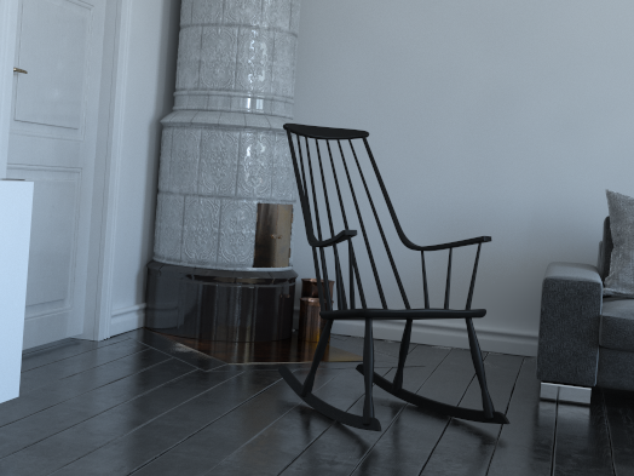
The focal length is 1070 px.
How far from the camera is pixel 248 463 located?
9.78 feet

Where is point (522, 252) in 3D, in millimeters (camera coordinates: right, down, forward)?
(1011, 67, 5394)

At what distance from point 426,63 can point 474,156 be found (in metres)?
0.54

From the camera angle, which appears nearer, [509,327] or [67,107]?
[67,107]

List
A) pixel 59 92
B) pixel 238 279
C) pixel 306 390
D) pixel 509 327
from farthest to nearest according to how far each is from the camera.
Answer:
pixel 509 327, pixel 238 279, pixel 59 92, pixel 306 390

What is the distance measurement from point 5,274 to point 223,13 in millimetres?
2521

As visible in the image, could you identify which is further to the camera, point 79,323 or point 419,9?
point 419,9

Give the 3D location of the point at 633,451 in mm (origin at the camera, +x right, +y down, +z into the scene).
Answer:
(1004, 675, 3539)

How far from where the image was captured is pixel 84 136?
463 cm

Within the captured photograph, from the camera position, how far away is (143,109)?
5108 millimetres

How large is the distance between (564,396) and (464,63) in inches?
75.0

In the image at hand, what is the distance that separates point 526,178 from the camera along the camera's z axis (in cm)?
538

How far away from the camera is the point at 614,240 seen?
4.76m

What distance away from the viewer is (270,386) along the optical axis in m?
4.09

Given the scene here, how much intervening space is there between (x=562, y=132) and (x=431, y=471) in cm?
270

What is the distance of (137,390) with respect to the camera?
3795 millimetres

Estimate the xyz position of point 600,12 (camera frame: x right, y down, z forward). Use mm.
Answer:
(1380, -1102, 5267)

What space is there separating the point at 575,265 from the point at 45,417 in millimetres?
2615

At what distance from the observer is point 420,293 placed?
552 centimetres

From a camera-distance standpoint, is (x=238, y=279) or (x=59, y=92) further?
(x=238, y=279)

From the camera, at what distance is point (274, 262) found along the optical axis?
519 cm

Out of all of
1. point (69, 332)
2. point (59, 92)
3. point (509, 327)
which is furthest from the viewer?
point (509, 327)

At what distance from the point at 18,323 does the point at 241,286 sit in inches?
84.9
